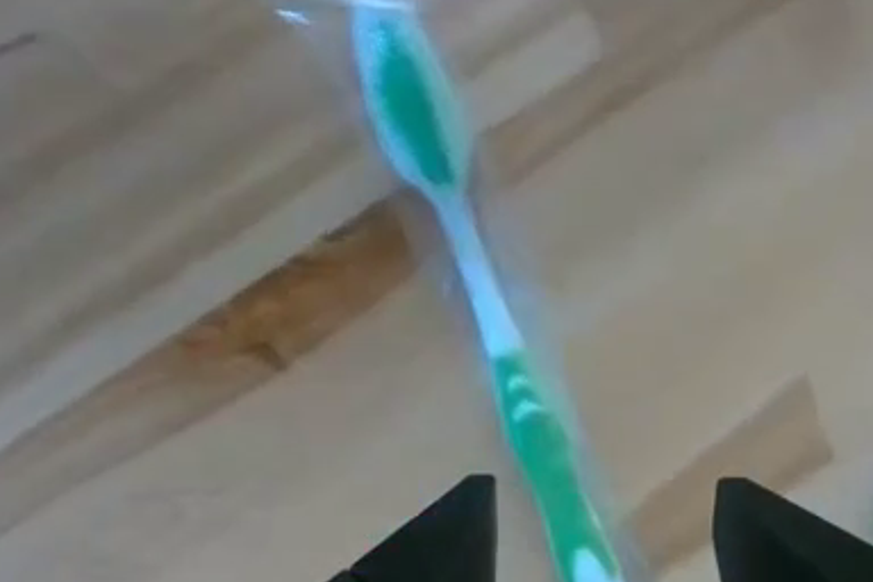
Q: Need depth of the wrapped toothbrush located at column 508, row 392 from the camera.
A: Approximately 15.1 cm.
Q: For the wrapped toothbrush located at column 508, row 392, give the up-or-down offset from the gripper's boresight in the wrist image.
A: That's 0.3 cm up, gripper frame.
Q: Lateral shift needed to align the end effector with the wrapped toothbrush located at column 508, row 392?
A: My estimate is 1.5 cm left.
